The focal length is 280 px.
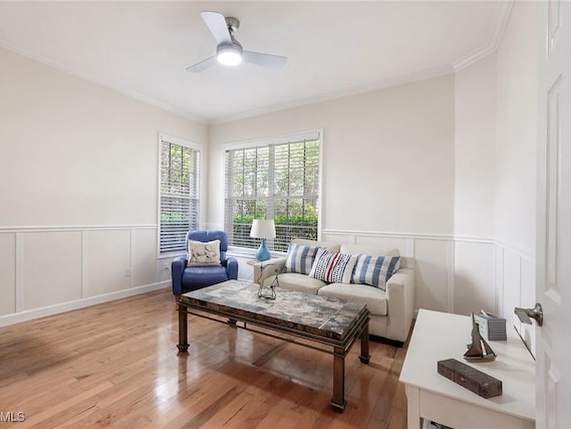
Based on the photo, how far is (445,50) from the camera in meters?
2.84

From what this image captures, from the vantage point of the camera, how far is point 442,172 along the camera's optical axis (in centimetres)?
320

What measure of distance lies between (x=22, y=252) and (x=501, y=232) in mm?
4736

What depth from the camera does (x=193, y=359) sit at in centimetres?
229

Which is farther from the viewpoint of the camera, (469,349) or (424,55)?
(424,55)

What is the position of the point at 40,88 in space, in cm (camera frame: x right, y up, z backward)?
(-273, 139, -297)

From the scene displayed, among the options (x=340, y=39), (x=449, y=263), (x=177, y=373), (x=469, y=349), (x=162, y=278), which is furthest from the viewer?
(x=162, y=278)

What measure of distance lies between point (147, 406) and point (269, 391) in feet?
2.59

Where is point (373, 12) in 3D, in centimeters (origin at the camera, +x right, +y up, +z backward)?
(72, 165, -228)

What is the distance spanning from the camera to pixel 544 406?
0.88 m

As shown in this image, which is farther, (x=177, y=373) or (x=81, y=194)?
(x=81, y=194)

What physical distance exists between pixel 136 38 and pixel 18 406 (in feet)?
10.0

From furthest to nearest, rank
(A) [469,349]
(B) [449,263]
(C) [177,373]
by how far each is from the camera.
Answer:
(B) [449,263]
(C) [177,373]
(A) [469,349]

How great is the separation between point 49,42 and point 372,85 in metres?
3.57

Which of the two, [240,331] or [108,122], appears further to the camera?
[108,122]

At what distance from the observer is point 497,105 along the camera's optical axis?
8.90 ft

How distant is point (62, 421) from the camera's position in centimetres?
156

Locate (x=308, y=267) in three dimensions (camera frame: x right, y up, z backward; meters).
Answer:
(0.28, -0.65, -3.40)

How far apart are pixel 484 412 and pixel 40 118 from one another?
4382 mm

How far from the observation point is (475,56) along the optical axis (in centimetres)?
288

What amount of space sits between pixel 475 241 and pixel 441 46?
199 centimetres

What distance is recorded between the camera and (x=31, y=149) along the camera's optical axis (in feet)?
9.56

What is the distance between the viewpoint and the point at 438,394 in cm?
118
